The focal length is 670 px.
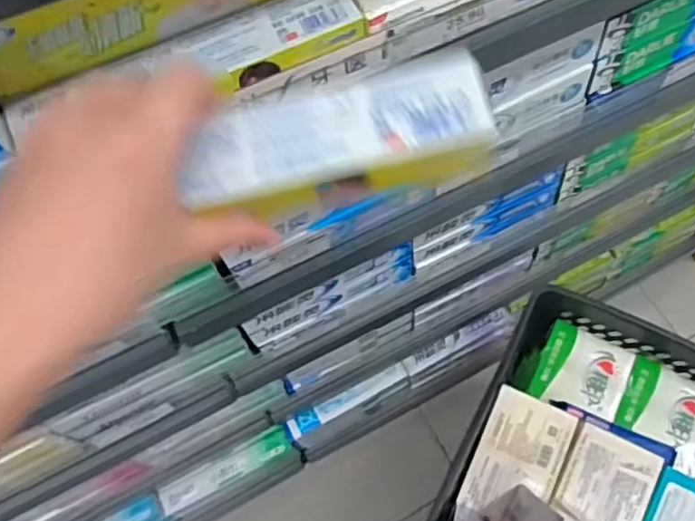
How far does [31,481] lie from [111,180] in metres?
0.72

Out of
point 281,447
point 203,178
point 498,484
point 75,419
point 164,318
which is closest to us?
point 203,178

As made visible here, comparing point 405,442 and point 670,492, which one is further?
point 405,442

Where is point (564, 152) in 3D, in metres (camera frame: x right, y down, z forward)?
(0.268, -0.133, 0.788)

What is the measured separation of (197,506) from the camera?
1.20m

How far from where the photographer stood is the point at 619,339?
1.03 m

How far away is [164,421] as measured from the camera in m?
0.93

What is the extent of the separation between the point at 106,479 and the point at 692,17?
3.241 feet

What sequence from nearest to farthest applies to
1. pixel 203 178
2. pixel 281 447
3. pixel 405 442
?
pixel 203 178 < pixel 281 447 < pixel 405 442

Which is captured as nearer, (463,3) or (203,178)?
(203,178)

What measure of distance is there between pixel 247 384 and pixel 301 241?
1.085 feet

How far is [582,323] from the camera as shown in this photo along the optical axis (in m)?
1.04

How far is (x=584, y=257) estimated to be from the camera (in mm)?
1203

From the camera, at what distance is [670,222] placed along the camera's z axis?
122.5 centimetres

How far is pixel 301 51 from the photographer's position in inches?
17.74

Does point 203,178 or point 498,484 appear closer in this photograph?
point 203,178

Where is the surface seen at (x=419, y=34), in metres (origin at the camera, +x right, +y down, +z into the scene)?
(0.054, -0.166, 0.476)

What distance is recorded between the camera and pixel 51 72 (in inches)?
17.36

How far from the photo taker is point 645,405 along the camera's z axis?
3.215 feet

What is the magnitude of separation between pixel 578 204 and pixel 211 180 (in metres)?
0.73

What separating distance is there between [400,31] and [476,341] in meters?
0.87

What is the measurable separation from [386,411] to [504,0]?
3.083ft

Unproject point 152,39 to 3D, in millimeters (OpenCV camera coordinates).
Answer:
(-126, -146, 445)
